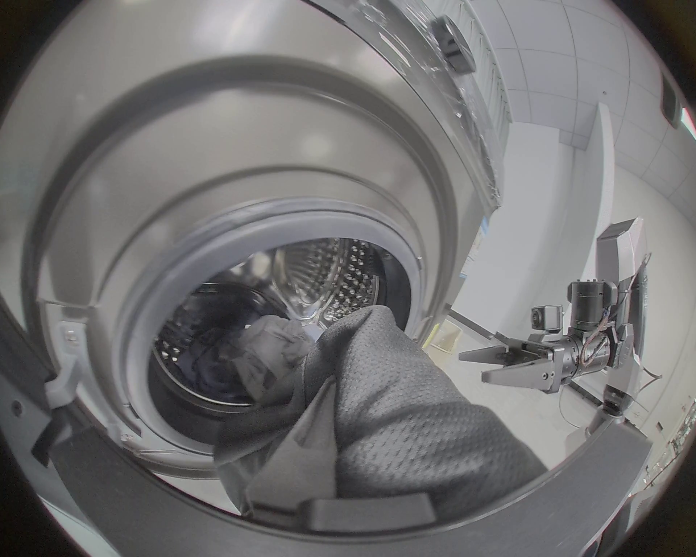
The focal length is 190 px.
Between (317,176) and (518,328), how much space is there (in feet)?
9.134

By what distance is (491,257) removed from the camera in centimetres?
193.2

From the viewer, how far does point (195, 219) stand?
0.216 ft

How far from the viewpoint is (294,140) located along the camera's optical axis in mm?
77

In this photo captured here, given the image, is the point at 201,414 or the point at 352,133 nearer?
the point at 352,133

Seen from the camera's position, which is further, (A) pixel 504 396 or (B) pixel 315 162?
(A) pixel 504 396

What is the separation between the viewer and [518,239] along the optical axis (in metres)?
1.699

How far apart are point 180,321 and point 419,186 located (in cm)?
49.3

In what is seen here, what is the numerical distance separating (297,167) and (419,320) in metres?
0.255

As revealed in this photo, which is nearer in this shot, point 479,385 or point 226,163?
point 226,163

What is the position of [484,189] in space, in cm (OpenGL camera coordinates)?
(18.7, 12.0, -20.6)

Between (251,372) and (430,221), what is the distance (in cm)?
32.2

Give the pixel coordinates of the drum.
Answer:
(340, 271)

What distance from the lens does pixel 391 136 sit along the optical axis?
0.337ft

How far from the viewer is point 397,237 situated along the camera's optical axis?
0.482 feet

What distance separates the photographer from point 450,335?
0.841 m

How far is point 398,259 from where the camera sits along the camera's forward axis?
0.162 meters

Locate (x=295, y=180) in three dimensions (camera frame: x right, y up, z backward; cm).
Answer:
(-2.6, 5.0, -8.7)
